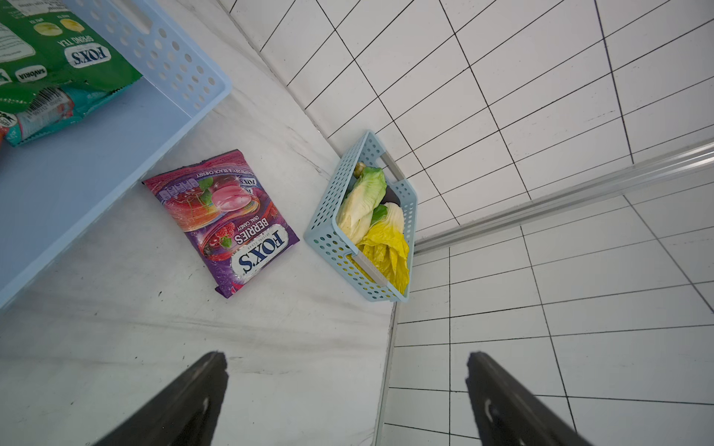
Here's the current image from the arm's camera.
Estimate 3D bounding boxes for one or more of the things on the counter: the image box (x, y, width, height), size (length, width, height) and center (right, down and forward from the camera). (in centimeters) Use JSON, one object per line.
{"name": "purple candy bag", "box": [143, 150, 156, 148], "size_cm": [14.9, 12.2, 2.7], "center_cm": [-16.5, -0.8, 32.0]}

